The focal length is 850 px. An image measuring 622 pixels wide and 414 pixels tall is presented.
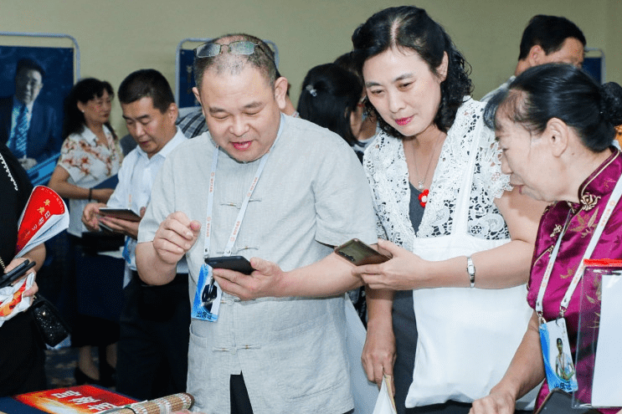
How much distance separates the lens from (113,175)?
562 cm

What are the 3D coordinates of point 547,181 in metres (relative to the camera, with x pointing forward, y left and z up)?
(1.63, -0.44, 0.05)

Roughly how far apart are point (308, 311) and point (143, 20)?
186 inches

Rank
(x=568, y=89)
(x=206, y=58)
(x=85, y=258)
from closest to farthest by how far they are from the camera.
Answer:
(x=568, y=89) < (x=206, y=58) < (x=85, y=258)

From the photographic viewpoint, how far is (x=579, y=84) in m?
1.60

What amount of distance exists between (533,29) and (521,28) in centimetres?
435

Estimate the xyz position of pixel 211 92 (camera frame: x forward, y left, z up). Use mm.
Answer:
(1882, 222, 255)

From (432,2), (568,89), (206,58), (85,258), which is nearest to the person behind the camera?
(568,89)

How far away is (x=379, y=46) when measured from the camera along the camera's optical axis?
1.95 meters

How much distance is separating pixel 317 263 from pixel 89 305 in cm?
288

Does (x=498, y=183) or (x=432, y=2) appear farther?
(x=432, y=2)

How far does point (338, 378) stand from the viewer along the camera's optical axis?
203 centimetres

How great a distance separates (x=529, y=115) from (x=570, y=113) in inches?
2.8

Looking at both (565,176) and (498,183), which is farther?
(498,183)

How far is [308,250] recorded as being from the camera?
2.02m

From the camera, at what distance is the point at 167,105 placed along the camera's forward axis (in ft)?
12.4

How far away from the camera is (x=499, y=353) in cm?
193

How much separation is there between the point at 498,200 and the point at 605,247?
397 mm

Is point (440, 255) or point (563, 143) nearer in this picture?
point (563, 143)

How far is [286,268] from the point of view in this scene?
198cm

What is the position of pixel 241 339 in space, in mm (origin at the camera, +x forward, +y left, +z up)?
(1953, 162, -308)

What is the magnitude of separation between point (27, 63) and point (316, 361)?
4516mm

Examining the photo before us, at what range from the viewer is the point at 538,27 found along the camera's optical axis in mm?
3997
